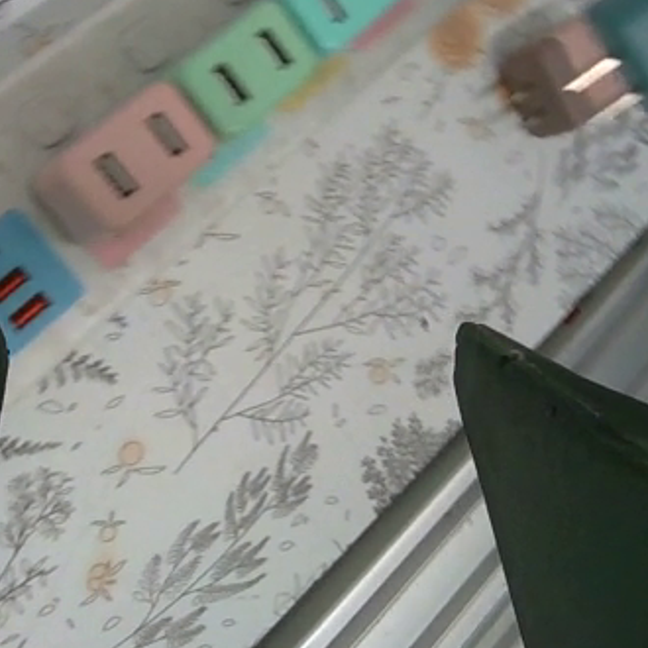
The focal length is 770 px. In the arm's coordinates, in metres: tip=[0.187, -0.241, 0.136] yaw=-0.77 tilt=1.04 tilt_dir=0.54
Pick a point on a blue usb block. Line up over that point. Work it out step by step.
Blue usb block: pixel (2, 281)
Going straight down, the gripper lands at: (81, 333)
Offset right in the image ≈ -0.031 m
Offset up in the image ≈ 0.016 m
Image right, in the arm's axes = (cos(yaw), sin(yaw)) = (cos(-0.77), sin(-0.77)) = (0.718, -0.696)
Image up, in the arm's axes = (-sin(yaw), cos(yaw)) = (0.696, 0.718)
Move = offset right × image right + offset up × image up = -0.031 × (0.718, -0.696) + 0.016 × (0.696, 0.718) = (-0.011, 0.033) m
New position = tip + move = (0.187, -0.241) + (-0.011, 0.033) = (0.176, -0.208) m
Length of the move = √((-0.011)² + 0.033²) = 0.035 m
Lined up to begin with (within 0.02 m)? 0.035 ≥ 0.02, so no
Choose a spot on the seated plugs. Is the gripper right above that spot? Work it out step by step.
Seated plugs: pixel (228, 81)
Going straight down, the gripper lands at: (81, 333)
Offset right in the image ≈ 0.022 m
Offset up in the image ≈ 0.070 m
Image right, in the arm's axes = (cos(yaw), sin(yaw)) = (cos(-0.77), sin(-0.77)) = (0.718, -0.696)
Image up, in the arm's axes = (-sin(yaw), cos(yaw)) = (0.696, 0.718)
Move = offset right × image right + offset up × image up = 0.022 × (0.718, -0.696) + 0.070 × (0.696, 0.718) = (0.065, 0.035) m
New position = tip + move = (0.187, -0.241) + (0.065, 0.035) = (0.252, -0.206) m
Length of the move = √(0.065² + 0.035²) = 0.074 m
Lined up (within 0.02 m)? 0.074 ≥ 0.02, so no
